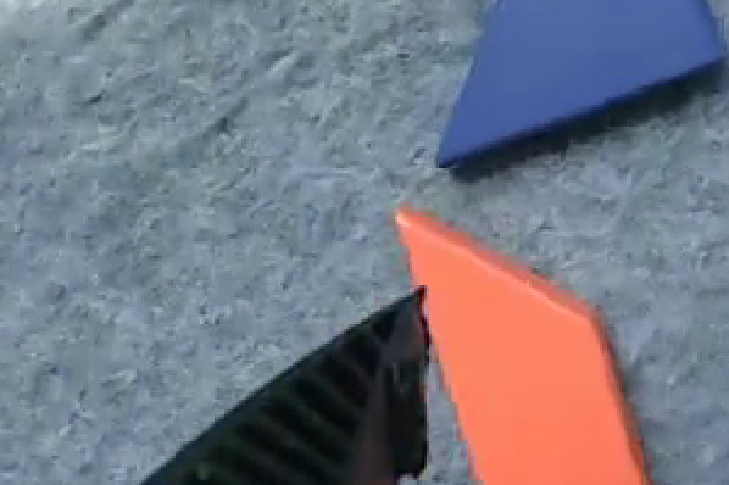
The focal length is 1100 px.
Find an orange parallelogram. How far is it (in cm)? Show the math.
Position in the image: (522, 352)
Endpoints: (464, 433), (617, 383)
Span in pixels = √((617 - 464)² + (433 - 383)²) = 161 px
Physical span ≈ 2.5 cm
Depth = focal length × physical span / span in pixels = 1100 × 2.5 / 161 = 17.1 cm
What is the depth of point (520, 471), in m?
0.170
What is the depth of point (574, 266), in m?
0.175
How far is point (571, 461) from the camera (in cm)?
16.9
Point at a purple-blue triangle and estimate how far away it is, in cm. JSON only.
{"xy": [598, 20], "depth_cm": 16.0}
